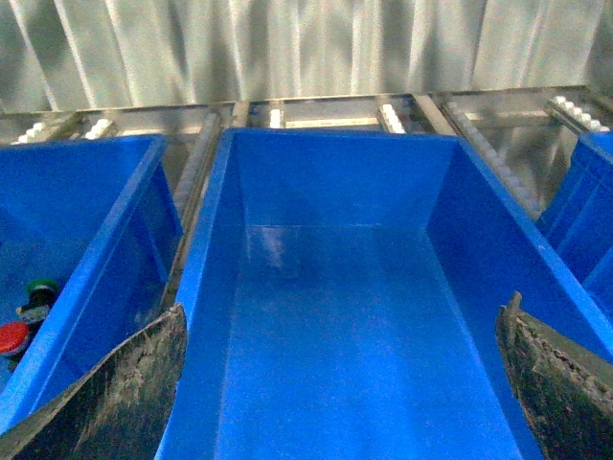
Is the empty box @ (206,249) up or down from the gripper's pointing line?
down

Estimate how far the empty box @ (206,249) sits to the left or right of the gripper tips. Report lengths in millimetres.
left: 109 millimetres

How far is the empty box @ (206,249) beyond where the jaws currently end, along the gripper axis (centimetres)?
approx. 24.7 centimetres

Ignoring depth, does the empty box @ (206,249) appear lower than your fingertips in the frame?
no

